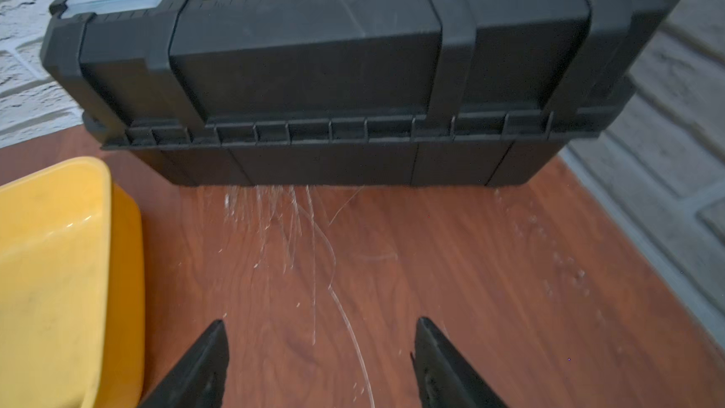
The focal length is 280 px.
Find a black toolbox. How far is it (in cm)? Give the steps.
Location: (324, 57)
Opposite edges: (41, 57), (635, 57)
Apparent size = 635 - 41 = 594 px
True size ≈ 37.5 cm
Depth = focal length × true size / apparent size = 280 × 37.5 / 594 = 17.7 cm
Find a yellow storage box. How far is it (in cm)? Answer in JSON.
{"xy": [39, 257], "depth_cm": 31.0}
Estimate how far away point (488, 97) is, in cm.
18.1
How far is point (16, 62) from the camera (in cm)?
37.2
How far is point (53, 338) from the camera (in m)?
0.264
